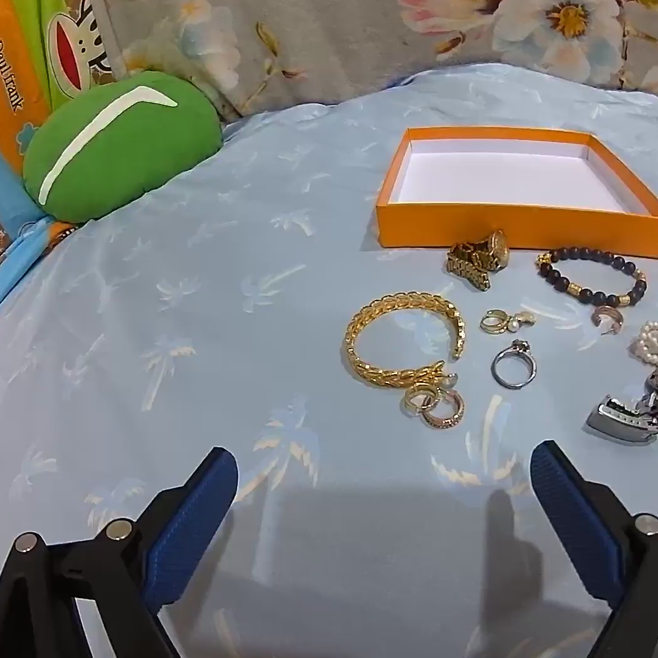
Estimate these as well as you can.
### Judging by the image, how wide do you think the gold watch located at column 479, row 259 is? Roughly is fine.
3 centimetres

